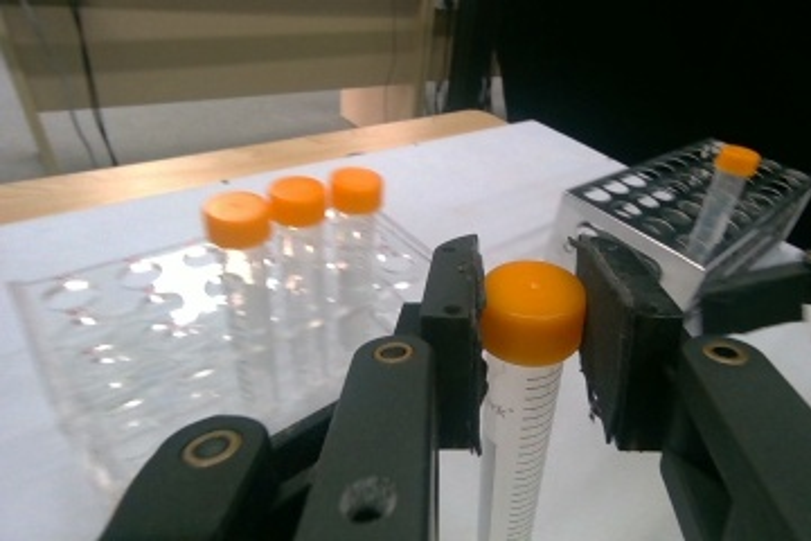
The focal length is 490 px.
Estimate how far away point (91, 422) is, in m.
0.153
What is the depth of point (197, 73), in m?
1.367
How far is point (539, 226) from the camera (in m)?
0.429
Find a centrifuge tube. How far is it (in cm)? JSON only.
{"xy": [737, 161], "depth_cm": 27.2}
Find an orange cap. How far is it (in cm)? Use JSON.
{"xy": [237, 208], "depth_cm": 16.3}
